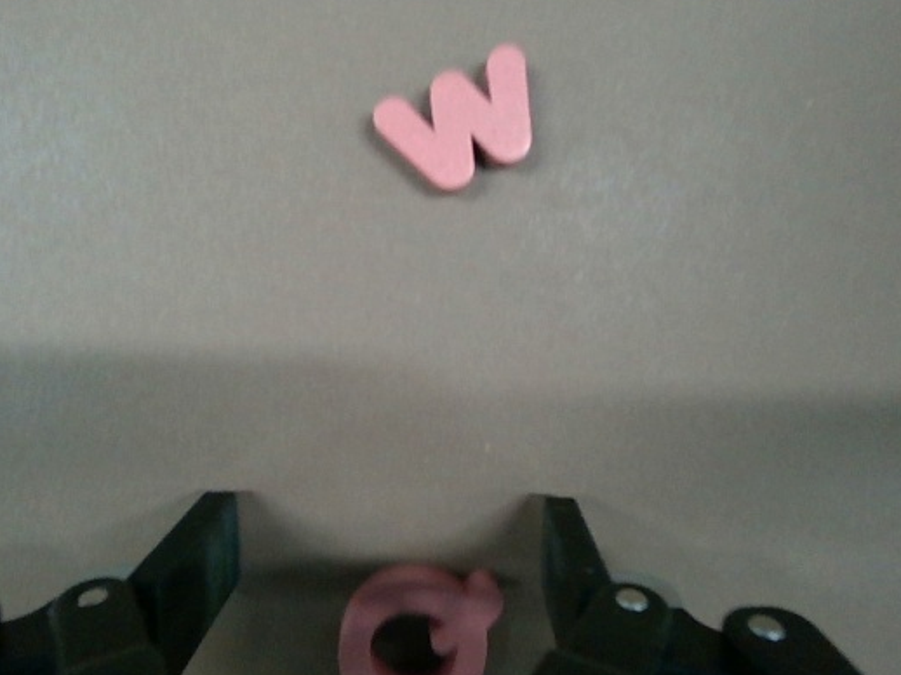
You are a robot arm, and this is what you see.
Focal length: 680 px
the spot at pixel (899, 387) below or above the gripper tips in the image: above
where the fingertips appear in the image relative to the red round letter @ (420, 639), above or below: above
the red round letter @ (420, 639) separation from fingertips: 0.028 m
